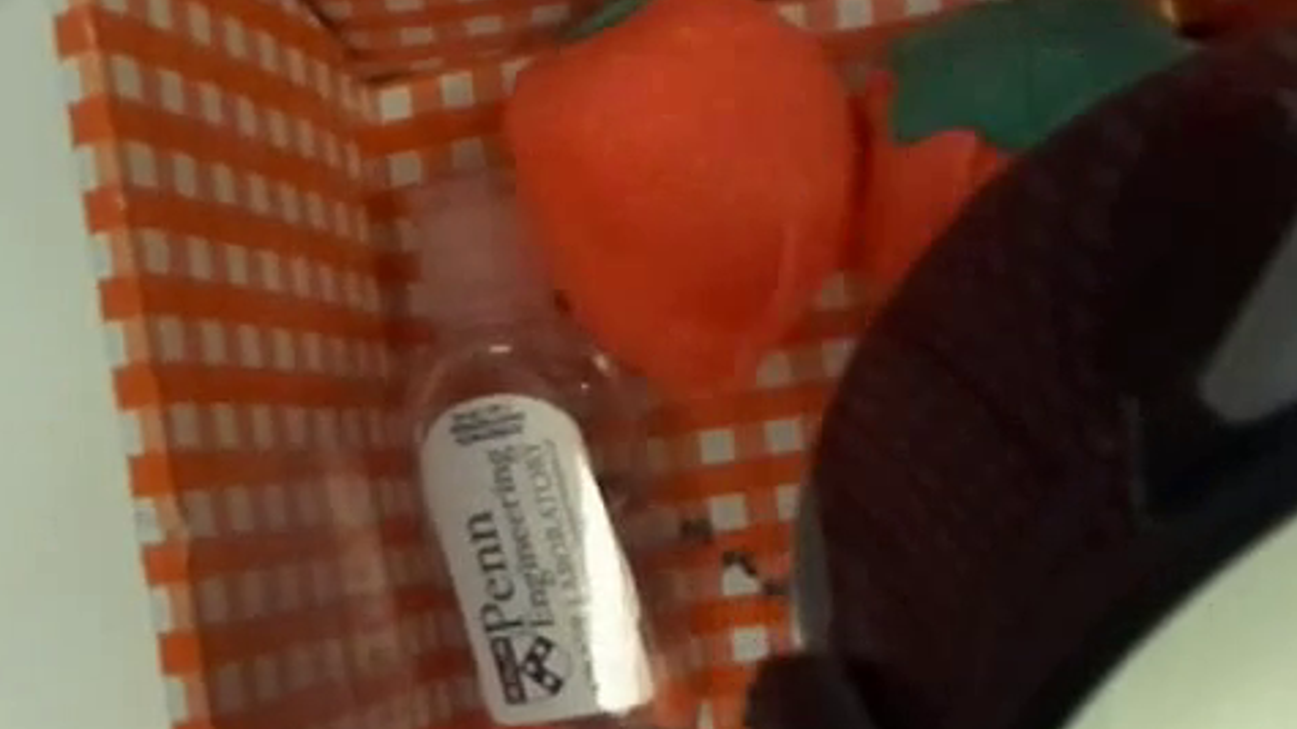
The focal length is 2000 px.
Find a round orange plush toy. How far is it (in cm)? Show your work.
Location: (683, 129)
Edge pixels: (610, 26), (783, 333)
Apparent span = √((783 - 610)² + (333 - 26)²) = 352 px
Physical span ≈ 5.2 cm
Distance from the camera = focal length × physical span / apparent span = 2000 × 5.2 / 352 = 29.5 cm
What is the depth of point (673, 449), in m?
0.33
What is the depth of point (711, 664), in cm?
32.6
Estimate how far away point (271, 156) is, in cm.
28.0
